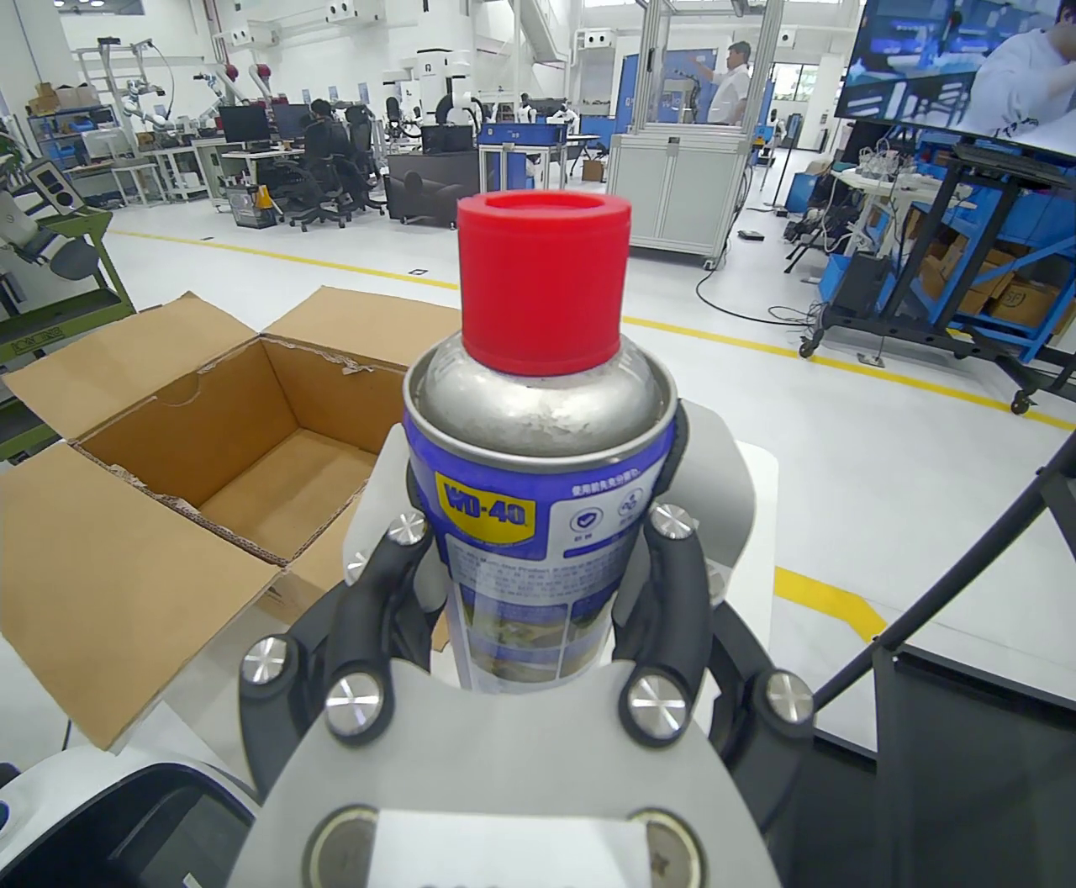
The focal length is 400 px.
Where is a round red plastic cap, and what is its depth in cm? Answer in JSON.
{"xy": [542, 277], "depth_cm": 6.8}
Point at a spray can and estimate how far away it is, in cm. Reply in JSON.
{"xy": [539, 421], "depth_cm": 7.5}
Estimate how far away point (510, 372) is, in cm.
7.8
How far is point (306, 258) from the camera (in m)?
3.431
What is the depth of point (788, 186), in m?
4.685
